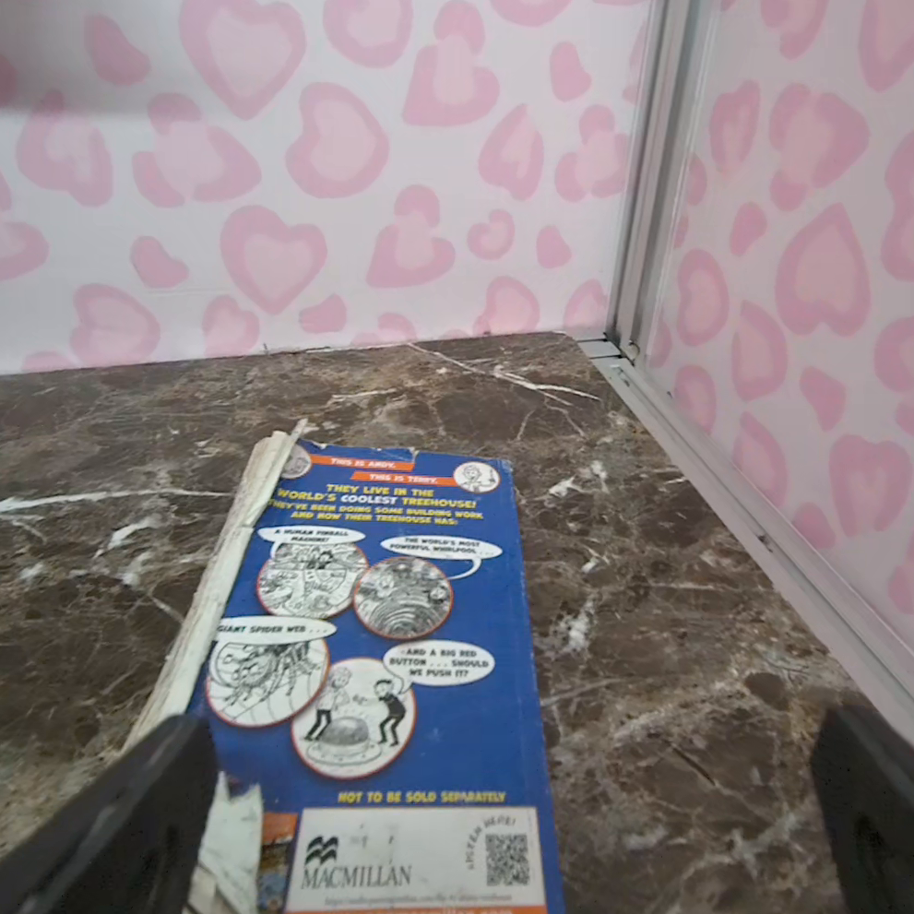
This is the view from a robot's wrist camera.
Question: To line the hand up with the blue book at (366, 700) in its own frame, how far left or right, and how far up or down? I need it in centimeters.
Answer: Left 4.6 centimeters and down 8.6 centimeters

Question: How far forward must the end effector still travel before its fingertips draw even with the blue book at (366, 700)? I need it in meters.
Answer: 0.078 meters

